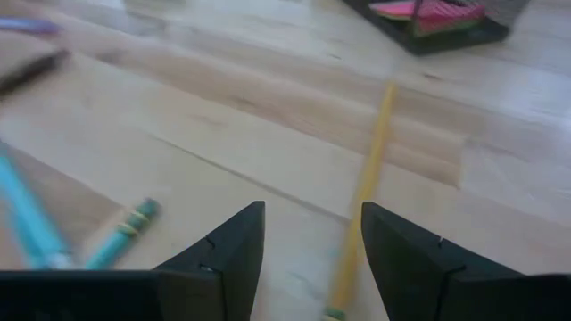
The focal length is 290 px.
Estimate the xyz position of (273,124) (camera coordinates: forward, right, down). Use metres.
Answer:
(0.181, -0.008, -0.024)

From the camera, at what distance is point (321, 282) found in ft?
0.392

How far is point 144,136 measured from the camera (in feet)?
0.564

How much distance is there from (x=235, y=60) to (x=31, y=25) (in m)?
0.194

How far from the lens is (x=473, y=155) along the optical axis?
168 mm

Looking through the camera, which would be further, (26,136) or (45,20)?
(45,20)

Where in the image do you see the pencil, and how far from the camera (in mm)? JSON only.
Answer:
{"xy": [370, 186], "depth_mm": 152}

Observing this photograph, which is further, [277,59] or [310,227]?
[277,59]

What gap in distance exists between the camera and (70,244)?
0.418 feet

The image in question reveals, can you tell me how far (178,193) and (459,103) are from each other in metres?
0.191

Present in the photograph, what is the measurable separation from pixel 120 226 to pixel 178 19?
0.736 feet

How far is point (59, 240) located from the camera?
0.412 feet

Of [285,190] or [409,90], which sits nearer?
[285,190]

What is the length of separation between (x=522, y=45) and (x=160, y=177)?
12.49 inches

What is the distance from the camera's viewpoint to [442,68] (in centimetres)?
22.9

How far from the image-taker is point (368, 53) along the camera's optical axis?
24.0 cm

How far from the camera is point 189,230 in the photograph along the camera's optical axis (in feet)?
0.437

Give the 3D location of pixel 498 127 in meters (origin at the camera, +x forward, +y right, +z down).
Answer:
(0.184, 0.136, -0.022)
